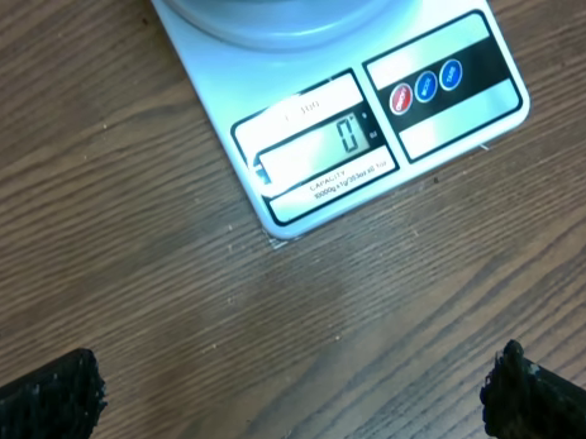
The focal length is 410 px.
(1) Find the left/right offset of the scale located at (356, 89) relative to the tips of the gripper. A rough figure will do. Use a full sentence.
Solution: The arm's lateral step to align the jaws with the scale is 27 millimetres to the right.
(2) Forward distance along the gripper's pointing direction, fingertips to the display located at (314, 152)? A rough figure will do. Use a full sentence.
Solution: The remaining forward travel before the fingers are even with the display located at (314, 152) is 128 millimetres.
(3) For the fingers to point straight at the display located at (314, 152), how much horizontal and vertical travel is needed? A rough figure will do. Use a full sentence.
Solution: The horizontal and vertical correction to target the display located at (314, 152) is 7 millimetres to the right and 17 millimetres up.
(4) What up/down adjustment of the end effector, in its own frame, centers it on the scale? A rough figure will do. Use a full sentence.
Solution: In the end effector frame, the vertical misalignment between the approach axis and the scale is 45 millimetres up.
